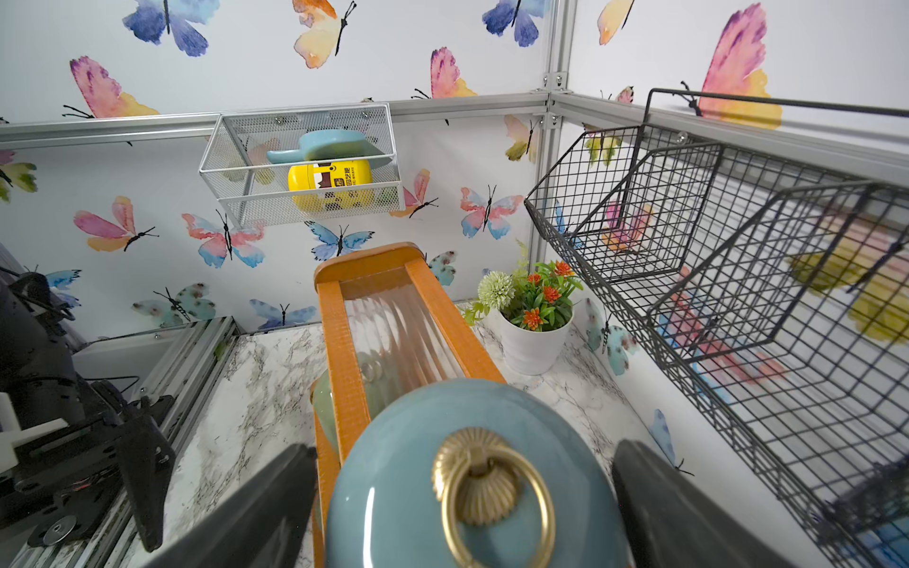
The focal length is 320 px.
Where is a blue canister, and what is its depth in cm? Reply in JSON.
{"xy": [468, 458], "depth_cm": 7.3}
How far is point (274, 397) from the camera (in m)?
0.55
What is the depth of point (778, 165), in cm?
25.9
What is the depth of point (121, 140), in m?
0.49
